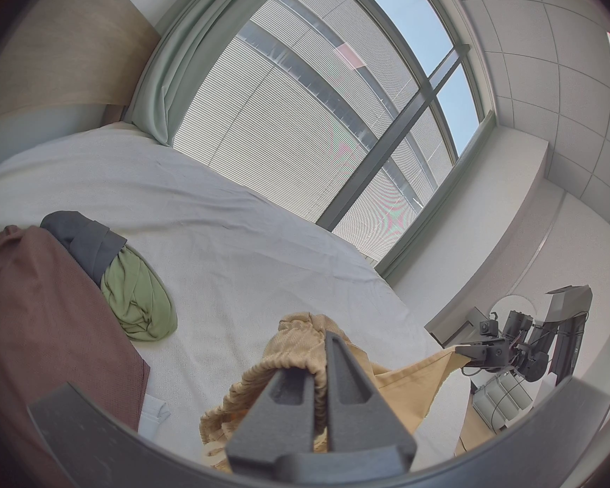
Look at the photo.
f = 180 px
Looking at the spot at x=389, y=298 and the spot at x=404, y=187, the camera sits closer to the spot at x=389, y=298.
In the depth comparison of the spot at x=269, y=132 and the spot at x=255, y=81, the closer one is the spot at x=255, y=81.
From the spot at x=408, y=204 to the spot at x=389, y=230 it is 1.2 feet.
